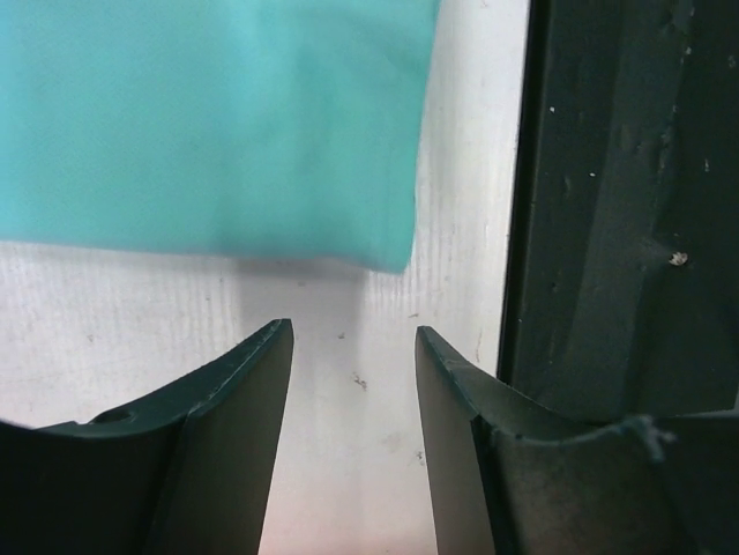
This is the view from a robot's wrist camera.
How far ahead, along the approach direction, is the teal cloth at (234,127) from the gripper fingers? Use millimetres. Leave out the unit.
68
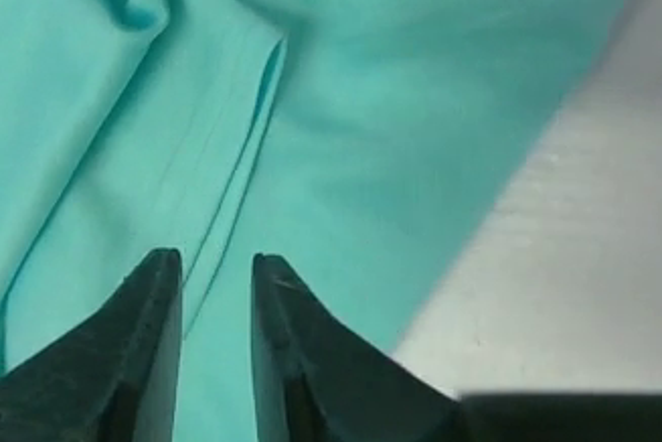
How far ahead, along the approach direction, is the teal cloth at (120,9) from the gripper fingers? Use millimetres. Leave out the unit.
94
